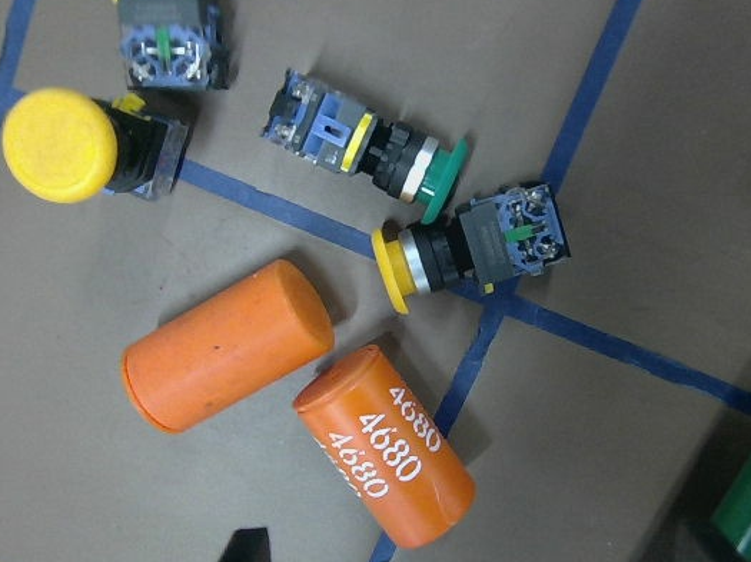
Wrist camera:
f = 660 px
Drawing a vertical line through the orange cylinder at x=362, y=413, how many of the yellow-capped button at x=57, y=133 and the orange cylinder at x=362, y=413 lie strictly to its right in the picture: one or none?
Answer:
None
An arrow drawn on the photo from the yellow-capped button at x=57, y=133 to the orange cylinder at x=362, y=413 points which way horizontally, left or right?
Answer:
Right
If a horizontal line sweeps up the photo from its bottom edge, which would it touch first, the orange cylinder at x=362, y=413 or the yellow-capped button at x=57, y=133?
Answer:
The orange cylinder
